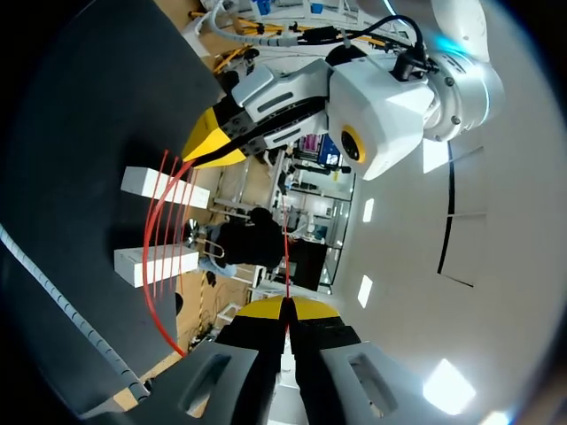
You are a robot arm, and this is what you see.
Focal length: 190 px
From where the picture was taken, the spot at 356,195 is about 17.7 ft away.
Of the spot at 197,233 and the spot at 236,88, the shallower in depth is the spot at 236,88.
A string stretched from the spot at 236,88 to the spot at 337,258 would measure 19.3 ft.
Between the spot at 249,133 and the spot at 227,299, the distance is 11.8 ft.
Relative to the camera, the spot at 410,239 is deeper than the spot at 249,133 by 6.8 ft.
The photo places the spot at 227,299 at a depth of 10.3 ft.
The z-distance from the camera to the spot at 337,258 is 18.4 ft.
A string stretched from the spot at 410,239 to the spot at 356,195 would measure 11.0 ft.
